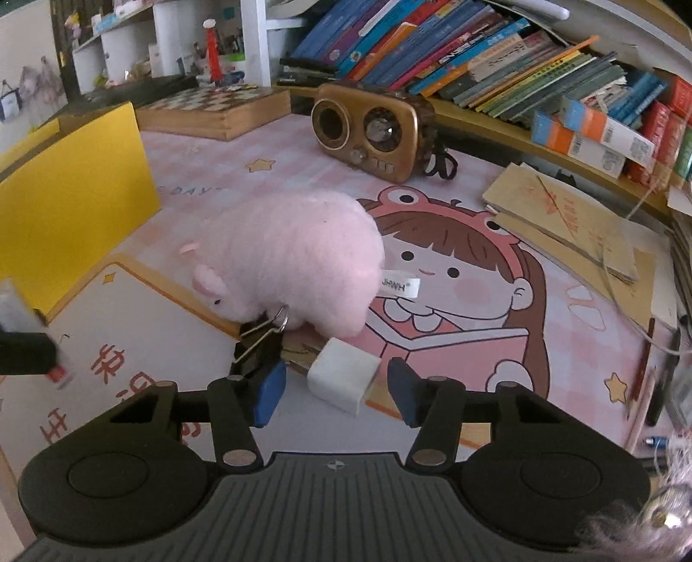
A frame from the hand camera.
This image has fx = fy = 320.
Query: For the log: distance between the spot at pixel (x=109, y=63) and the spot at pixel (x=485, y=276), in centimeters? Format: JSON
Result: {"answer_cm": 127.6}
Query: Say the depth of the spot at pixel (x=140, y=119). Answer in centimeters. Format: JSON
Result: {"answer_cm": 47.5}
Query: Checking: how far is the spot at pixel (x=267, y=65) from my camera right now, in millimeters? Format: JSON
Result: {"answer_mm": 454}
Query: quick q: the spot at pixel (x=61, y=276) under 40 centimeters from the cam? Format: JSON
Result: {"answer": true}
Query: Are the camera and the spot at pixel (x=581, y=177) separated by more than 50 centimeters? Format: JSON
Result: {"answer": false}
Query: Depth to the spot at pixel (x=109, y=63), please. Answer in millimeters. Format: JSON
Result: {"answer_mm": 708}
